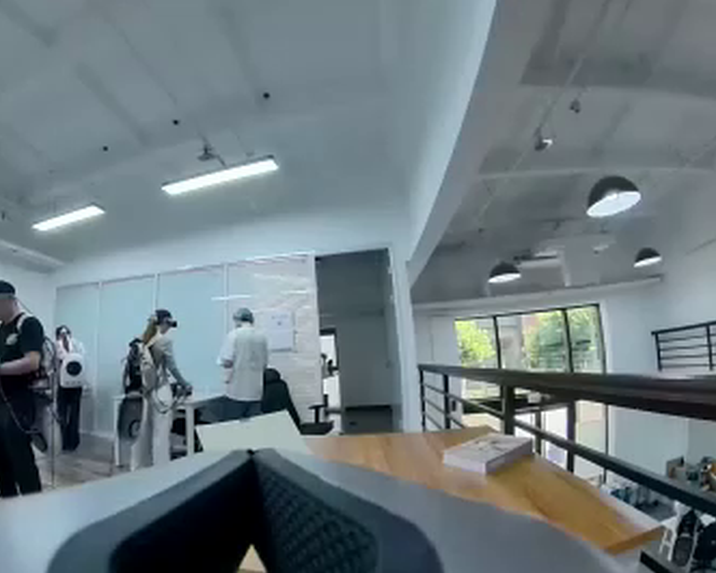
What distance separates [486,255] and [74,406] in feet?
23.031

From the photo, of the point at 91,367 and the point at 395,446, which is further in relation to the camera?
the point at 91,367

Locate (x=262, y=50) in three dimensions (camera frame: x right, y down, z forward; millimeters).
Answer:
(-705, -2068, 2350)

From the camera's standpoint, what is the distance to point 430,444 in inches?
46.07

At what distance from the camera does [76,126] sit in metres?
2.392

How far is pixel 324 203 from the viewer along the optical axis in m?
3.873

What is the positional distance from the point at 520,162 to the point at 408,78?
242.6cm

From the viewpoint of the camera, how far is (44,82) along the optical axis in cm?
176.7

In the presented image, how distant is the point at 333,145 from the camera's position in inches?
143.24

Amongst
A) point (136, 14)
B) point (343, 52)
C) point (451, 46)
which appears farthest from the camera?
point (343, 52)

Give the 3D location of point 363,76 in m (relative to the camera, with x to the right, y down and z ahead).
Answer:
(0.150, -2.010, 2.865)

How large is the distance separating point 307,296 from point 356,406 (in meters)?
3.460

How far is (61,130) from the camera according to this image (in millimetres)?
2352

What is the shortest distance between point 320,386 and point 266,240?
1.857 metres

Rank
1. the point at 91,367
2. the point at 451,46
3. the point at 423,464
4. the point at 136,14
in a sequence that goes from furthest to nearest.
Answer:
the point at 91,367 → the point at 136,14 → the point at 451,46 → the point at 423,464

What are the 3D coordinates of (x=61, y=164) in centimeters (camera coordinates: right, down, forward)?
(-365.7, -164.1, 281.1)

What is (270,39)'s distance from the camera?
227.3 centimetres

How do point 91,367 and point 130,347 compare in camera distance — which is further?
point 91,367

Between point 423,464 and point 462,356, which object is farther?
point 462,356

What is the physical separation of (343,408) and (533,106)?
5624mm

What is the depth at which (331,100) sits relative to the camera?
2.986 metres

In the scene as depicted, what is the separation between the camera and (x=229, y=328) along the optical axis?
3.562 meters

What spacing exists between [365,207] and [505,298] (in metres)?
3.602
